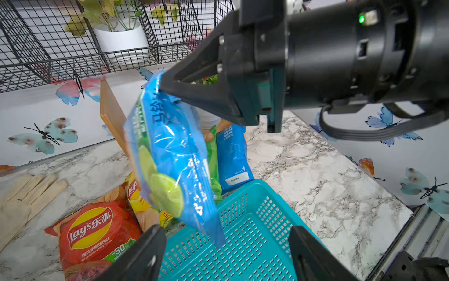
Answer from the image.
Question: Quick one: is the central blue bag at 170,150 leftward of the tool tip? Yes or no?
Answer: Yes.

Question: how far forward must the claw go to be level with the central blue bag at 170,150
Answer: Around 5.3cm forward.

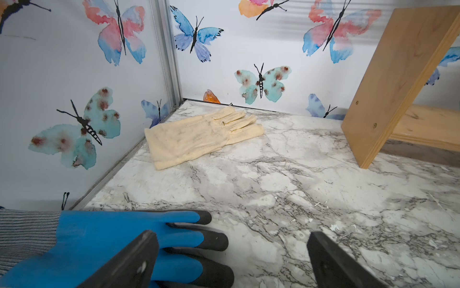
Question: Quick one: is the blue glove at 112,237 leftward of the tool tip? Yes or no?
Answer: Yes.

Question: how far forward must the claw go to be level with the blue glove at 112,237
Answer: Around 4.9cm forward.

